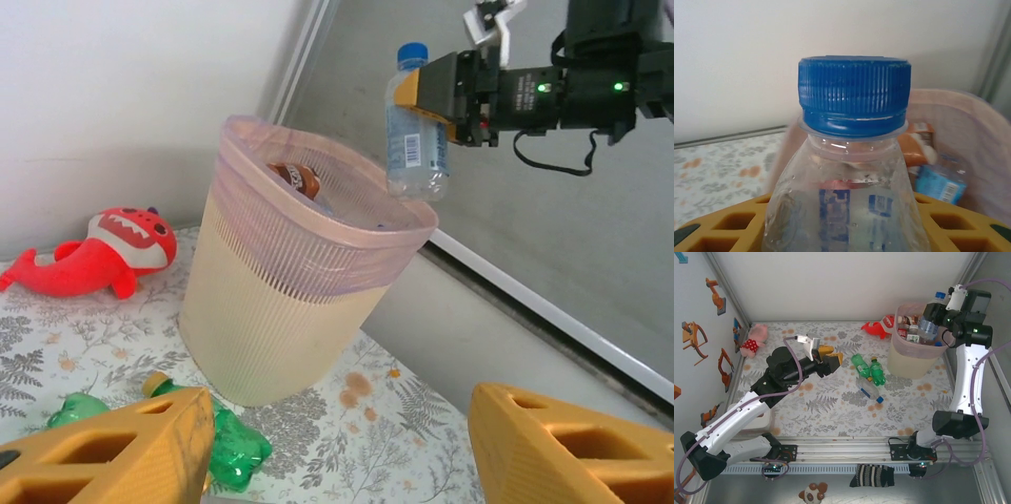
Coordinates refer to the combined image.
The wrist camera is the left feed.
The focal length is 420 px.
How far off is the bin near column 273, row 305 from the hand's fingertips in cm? The gap is 35.2 centimeters.
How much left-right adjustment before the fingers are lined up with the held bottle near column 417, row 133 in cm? That's 7.6 centimeters to the right.
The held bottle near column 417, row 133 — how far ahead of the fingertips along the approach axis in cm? Looks like 34.4 centimeters.
